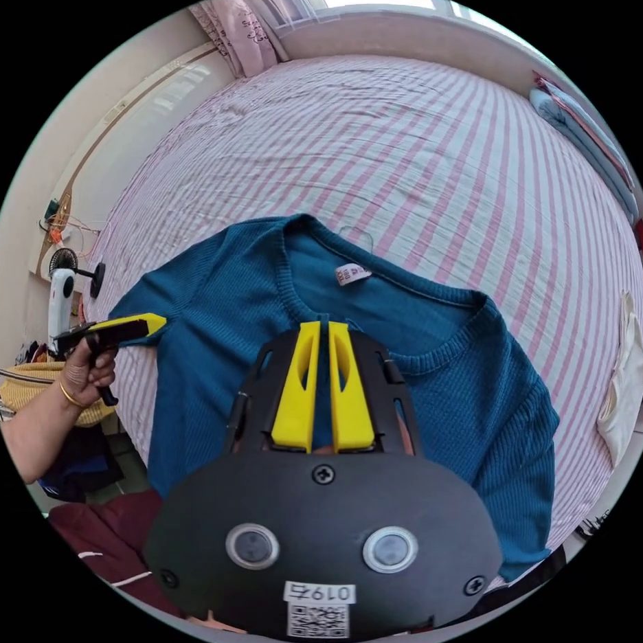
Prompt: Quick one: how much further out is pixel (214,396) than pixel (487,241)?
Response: 4.9 centimetres

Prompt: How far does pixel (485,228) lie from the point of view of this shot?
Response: 15.2 centimetres

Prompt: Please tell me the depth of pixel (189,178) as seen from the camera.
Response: 34.5 centimetres

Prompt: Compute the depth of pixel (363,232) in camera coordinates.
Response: 18.9 centimetres

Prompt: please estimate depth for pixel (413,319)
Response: 16.3 centimetres

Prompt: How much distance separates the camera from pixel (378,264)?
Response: 17.5 centimetres

